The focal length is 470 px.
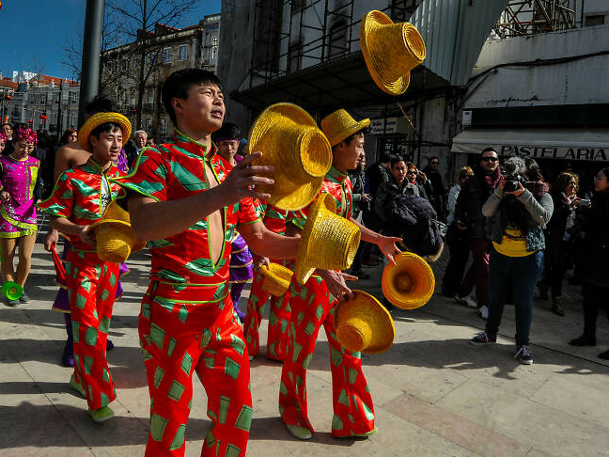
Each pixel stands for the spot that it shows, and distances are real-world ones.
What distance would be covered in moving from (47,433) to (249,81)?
18.1 meters

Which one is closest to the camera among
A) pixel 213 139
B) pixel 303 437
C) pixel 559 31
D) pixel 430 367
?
pixel 303 437

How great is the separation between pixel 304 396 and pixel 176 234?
5.23 ft

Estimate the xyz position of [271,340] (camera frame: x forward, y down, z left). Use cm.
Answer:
(413, 97, 29)

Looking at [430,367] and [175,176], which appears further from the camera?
[430,367]

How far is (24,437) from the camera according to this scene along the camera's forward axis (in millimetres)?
2727

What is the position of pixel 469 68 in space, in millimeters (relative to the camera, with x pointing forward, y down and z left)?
(11238, -3870, -3985)

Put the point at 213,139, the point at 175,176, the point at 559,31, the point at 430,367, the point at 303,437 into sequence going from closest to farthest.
1. the point at 175,176
2. the point at 303,437
3. the point at 430,367
4. the point at 213,139
5. the point at 559,31

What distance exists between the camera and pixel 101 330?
312 cm

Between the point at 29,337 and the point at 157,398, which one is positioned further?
the point at 29,337

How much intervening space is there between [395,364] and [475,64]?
30.8 feet

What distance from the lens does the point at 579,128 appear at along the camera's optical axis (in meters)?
10.00

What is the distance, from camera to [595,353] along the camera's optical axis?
4.76 m

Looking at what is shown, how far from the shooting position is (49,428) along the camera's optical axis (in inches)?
112

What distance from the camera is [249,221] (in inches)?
83.5

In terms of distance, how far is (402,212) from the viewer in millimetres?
5628

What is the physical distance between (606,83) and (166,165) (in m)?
10.8

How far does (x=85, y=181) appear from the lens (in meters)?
3.24

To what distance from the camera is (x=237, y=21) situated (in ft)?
70.9

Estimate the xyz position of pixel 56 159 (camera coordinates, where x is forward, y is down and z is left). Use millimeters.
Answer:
(3397, -492, 1757)

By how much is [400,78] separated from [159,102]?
47882mm

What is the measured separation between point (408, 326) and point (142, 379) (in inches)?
115
